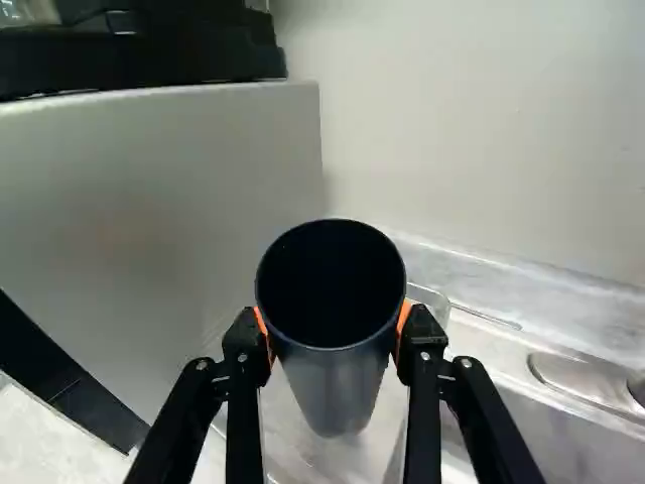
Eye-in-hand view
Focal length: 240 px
<question>From where this photo was taken, how far away is the microwave seen at column 152, row 202?
[1] 0.510 m
[2] 0.184 m
[3] 0.306 m</question>
<answer>2</answer>
<question>Which is farther from the spot the photo was taken from, the dark cup seen at column 333, row 387 or the spot at pixel column 232, row 151?
[1] the dark cup seen at column 333, row 387
[2] the spot at pixel column 232, row 151</question>
<answer>2</answer>
<question>What's the distance from my viewpoint to the spot at pixel column 532, row 171?
[1] 0.308 m
[2] 0.155 m</question>
<answer>1</answer>
<question>How far off is the spot at pixel column 174, row 273 from whoever took this picture?
[1] 0.384 m
[2] 0.120 m
[3] 0.686 m
[4] 0.215 m</question>
<answer>4</answer>
<question>please estimate depth for the spot at pixel column 261, row 223
[1] 0.138 m
[2] 0.294 m
[3] 0.202 m</question>
<answer>2</answer>
<question>Looking at this photo, is the spot at pixel column 276, row 446 or the spot at pixel column 286, row 360 farther from where the picture was taken?
[1] the spot at pixel column 286, row 360
[2] the spot at pixel column 276, row 446</question>
<answer>2</answer>
